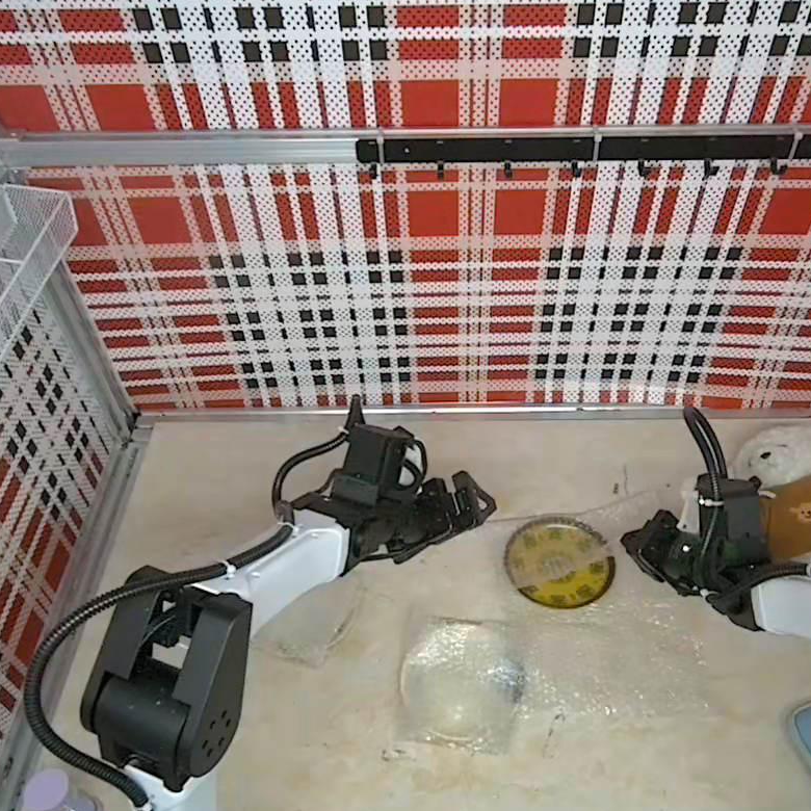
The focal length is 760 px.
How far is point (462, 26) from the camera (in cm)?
82.9
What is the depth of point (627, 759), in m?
0.88
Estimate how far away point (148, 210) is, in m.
0.99
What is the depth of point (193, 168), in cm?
95.0
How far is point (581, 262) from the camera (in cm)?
107.7
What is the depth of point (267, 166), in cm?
95.7
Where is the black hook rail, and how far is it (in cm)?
(642, 151), 90.4 cm
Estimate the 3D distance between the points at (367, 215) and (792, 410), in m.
0.76
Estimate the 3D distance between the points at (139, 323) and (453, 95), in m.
0.57
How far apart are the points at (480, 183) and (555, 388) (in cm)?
39.5
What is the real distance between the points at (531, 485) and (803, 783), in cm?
51.7
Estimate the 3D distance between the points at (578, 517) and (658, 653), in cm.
21.7
